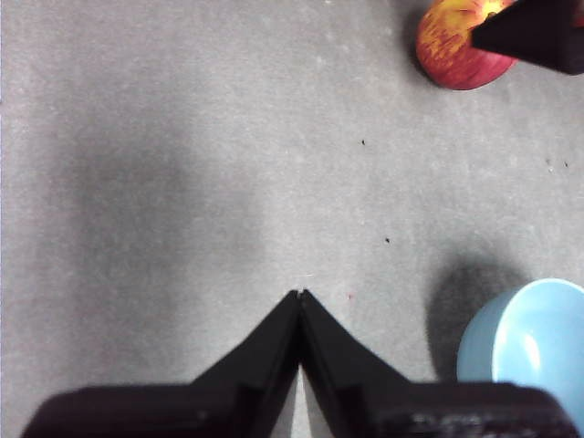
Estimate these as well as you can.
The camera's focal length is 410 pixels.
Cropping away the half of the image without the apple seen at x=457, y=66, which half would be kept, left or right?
Right.
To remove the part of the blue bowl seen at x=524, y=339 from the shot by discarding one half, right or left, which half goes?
Right.
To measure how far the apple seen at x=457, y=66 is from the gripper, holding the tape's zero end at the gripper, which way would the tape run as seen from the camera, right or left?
Right.
